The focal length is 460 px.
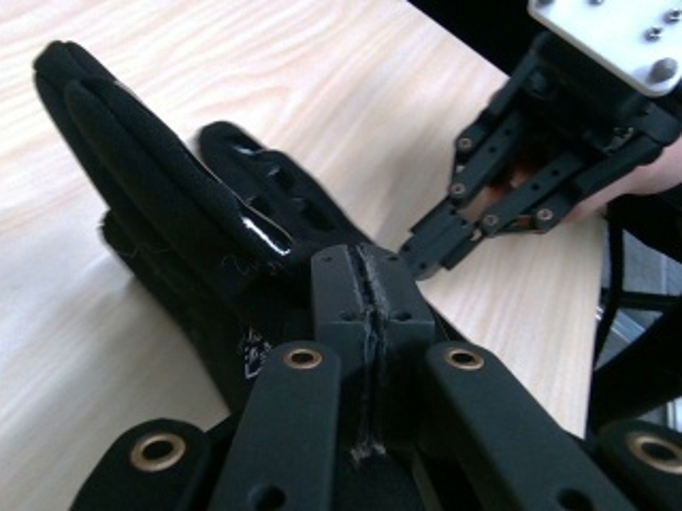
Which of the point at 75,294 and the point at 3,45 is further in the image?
the point at 3,45

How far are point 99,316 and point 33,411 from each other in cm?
3.8

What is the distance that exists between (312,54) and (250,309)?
0.250m

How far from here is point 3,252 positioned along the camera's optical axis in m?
0.162

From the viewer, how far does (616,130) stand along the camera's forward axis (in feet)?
0.650

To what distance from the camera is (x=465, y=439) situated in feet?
0.193

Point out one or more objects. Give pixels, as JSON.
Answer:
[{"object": "black glove", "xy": [250, 348]}]

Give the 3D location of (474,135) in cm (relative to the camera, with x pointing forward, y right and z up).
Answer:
(22.1, 6.2, 5.7)

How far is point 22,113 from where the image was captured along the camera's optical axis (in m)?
0.194

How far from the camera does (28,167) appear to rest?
183 millimetres

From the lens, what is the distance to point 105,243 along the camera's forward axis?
181 mm

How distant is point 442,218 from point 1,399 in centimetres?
18.5

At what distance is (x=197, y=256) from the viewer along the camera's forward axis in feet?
0.383

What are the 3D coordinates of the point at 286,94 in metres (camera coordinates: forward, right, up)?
(0.282, -0.034, 0.099)

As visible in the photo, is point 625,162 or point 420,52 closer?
point 625,162

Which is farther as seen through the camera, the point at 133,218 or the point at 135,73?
the point at 135,73

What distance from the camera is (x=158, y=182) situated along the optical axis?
11.0 centimetres
